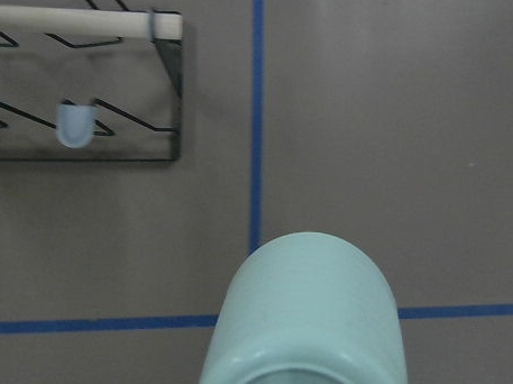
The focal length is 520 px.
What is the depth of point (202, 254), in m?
0.455
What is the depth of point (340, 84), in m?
0.485
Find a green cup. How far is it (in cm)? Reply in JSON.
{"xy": [305, 325], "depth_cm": 13.5}
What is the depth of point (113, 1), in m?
0.465
